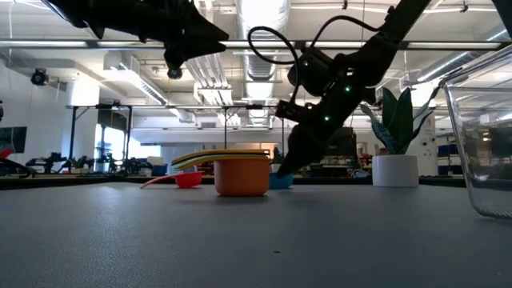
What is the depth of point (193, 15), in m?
0.427
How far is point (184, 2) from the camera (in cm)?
41.2
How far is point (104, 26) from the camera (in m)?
0.428
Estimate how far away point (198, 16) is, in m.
0.430
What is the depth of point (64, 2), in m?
0.395
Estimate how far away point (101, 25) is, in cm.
42.5
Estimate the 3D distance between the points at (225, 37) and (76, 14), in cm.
23.5
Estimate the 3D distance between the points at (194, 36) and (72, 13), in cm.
19.1
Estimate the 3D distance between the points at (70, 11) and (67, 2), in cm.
1.4
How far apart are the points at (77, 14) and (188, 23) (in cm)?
17.9
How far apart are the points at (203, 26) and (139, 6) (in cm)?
10.2
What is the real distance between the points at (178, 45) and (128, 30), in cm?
8.3
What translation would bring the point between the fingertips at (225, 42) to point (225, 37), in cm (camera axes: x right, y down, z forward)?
0.2, -0.2, -1.9
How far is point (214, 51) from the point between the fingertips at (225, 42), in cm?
2.6
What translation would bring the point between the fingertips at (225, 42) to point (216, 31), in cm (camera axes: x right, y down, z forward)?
-1.2, -0.9, -2.6
